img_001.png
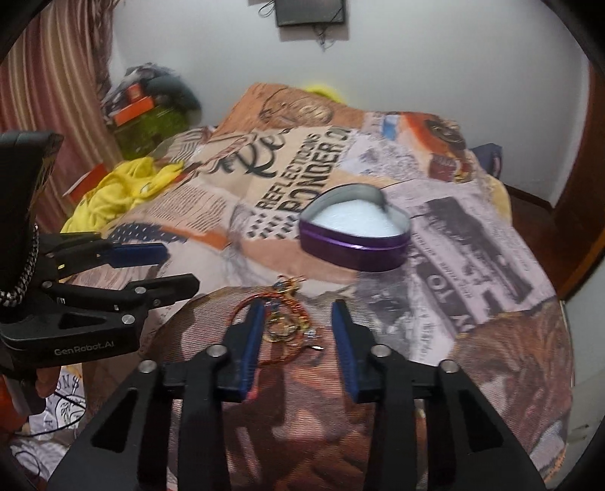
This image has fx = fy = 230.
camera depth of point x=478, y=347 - 11.9 cm
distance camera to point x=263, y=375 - 13.2 cm
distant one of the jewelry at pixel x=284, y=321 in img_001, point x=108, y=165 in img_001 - Point x=108, y=165 in img_001
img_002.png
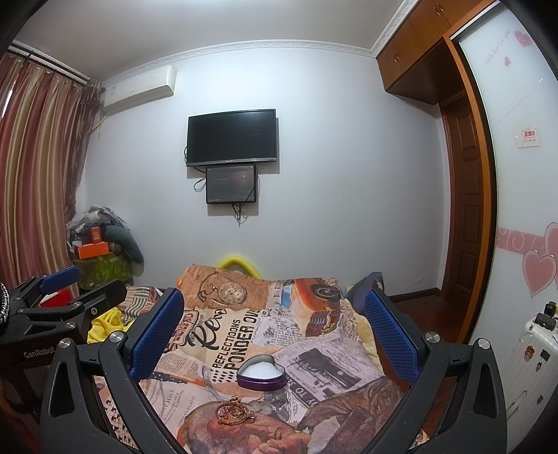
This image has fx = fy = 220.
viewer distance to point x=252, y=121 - 154.9 cm
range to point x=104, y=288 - 11.5 cm
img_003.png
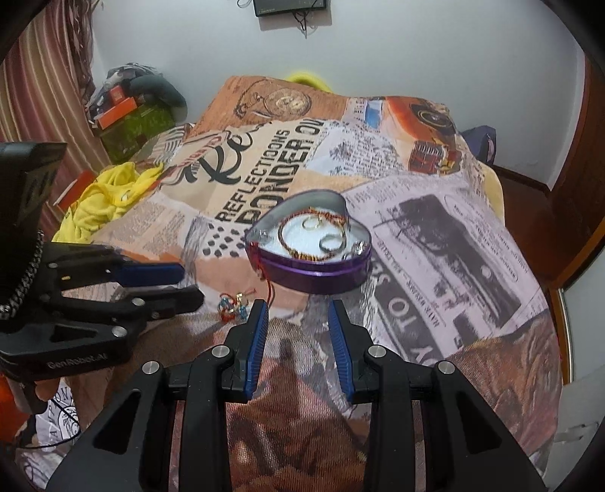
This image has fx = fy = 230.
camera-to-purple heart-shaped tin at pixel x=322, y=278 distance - 16.5 cm
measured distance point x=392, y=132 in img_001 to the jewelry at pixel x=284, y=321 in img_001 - 66.4 cm
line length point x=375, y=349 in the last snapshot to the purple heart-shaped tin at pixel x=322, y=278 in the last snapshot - 8.9 cm
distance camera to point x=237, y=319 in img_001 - 16.4 cm
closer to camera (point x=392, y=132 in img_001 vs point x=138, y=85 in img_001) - Point x=392, y=132 in img_001
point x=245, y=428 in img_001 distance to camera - 10.3 cm
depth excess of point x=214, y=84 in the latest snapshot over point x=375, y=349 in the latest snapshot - 115.6 cm
